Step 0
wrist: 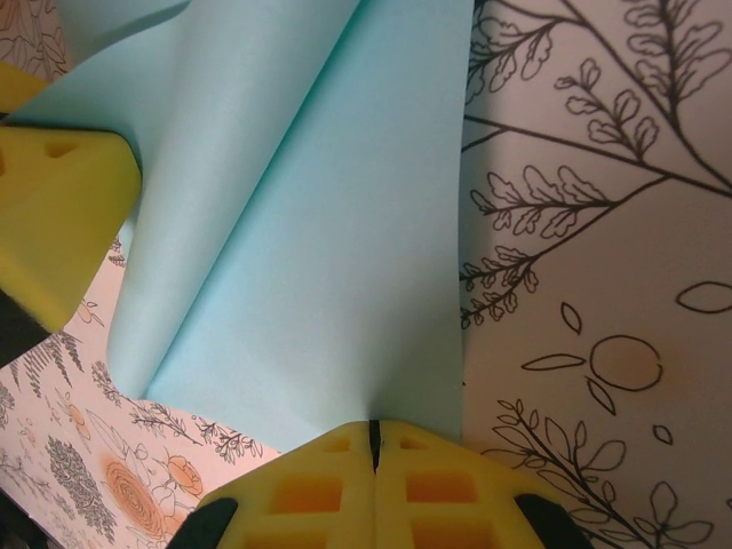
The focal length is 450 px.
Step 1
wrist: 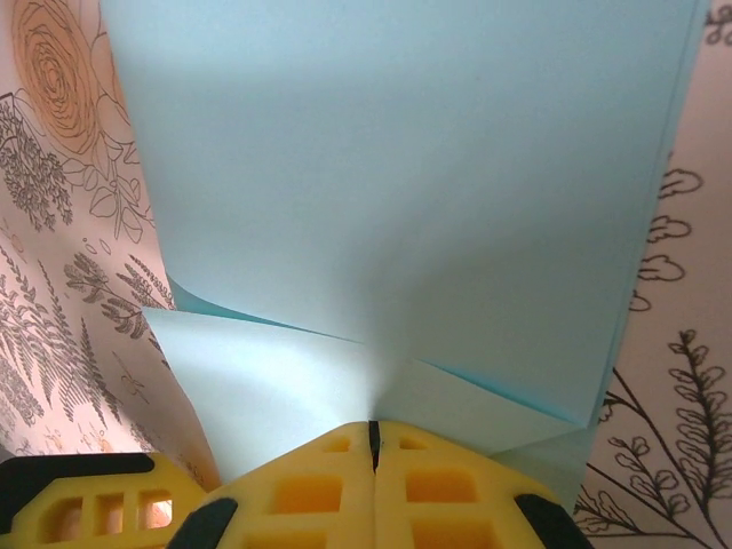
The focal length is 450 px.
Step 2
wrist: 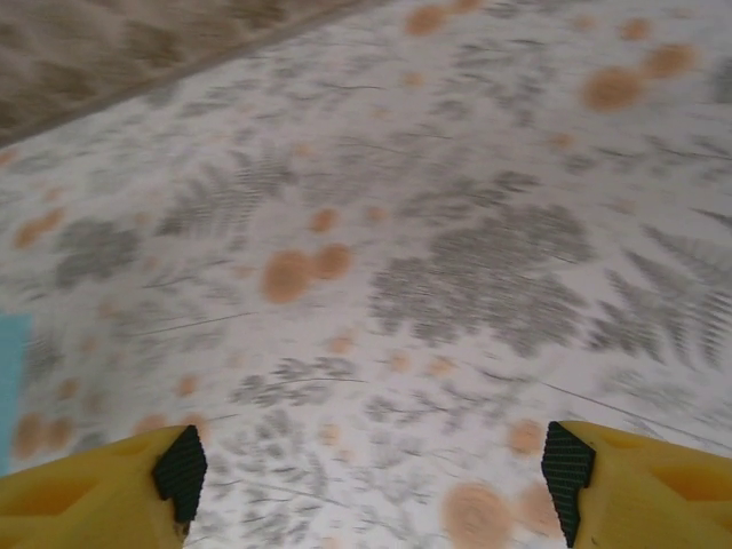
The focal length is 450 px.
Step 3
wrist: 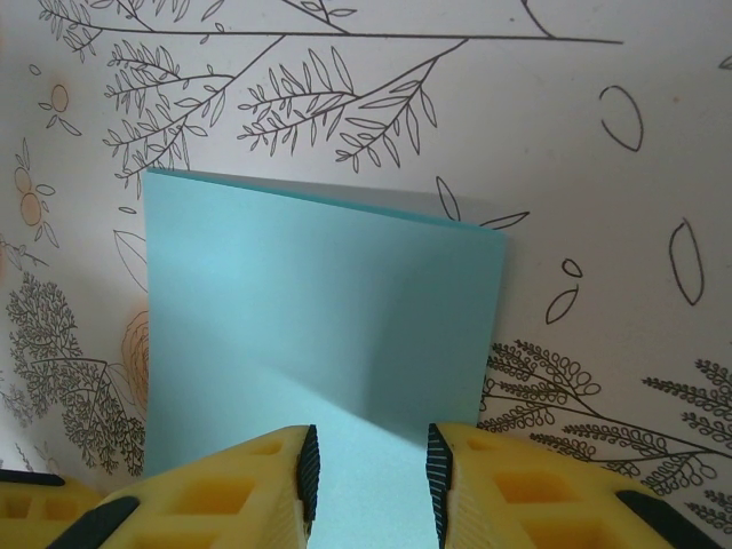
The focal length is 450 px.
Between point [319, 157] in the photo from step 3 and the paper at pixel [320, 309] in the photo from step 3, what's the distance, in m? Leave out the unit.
0.033

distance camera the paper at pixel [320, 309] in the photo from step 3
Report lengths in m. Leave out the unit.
0.101

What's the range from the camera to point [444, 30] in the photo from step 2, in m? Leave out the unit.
0.397

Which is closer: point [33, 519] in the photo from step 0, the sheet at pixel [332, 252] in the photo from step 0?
sheet at pixel [332, 252] in the photo from step 0

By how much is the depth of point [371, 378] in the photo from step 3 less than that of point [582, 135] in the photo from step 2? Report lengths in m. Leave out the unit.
0.219

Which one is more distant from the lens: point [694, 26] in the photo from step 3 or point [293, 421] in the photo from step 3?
point [293, 421] in the photo from step 3

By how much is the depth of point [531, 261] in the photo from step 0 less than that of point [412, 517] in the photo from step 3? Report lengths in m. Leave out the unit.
0.035

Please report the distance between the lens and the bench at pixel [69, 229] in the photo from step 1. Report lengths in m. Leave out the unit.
0.143

